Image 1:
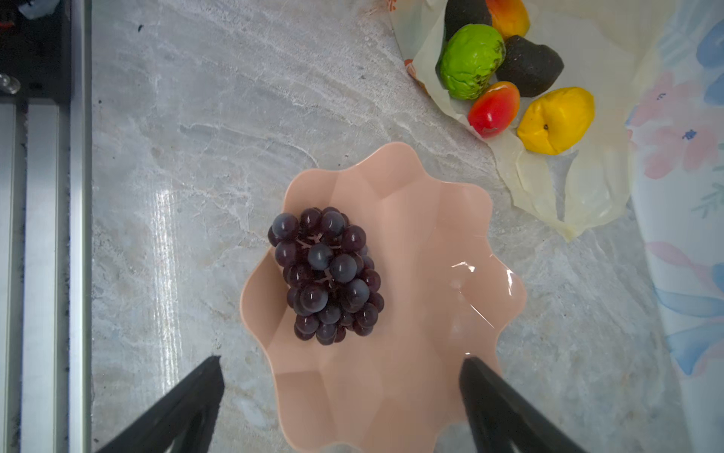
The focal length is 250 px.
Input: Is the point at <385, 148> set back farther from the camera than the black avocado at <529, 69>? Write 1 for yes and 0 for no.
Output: 0
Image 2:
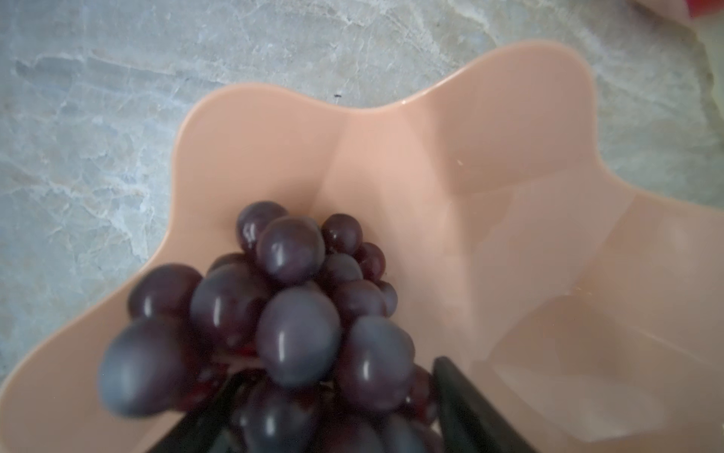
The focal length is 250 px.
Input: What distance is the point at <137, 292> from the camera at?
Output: about 2.9 inches
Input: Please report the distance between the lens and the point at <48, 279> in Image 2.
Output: about 5.4 inches
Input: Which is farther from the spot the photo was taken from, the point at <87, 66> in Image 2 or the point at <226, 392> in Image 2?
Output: the point at <87, 66> in Image 2
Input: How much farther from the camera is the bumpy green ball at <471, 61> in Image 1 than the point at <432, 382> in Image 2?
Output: 8.3 inches
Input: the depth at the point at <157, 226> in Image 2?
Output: about 5.5 inches
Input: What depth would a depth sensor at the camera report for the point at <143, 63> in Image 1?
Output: about 10.0 inches
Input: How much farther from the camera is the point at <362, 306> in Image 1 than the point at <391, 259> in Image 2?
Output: 2.3 inches
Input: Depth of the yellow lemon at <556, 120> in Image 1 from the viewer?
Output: about 12.3 inches
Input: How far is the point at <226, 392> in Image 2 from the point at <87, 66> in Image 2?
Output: about 7.0 inches
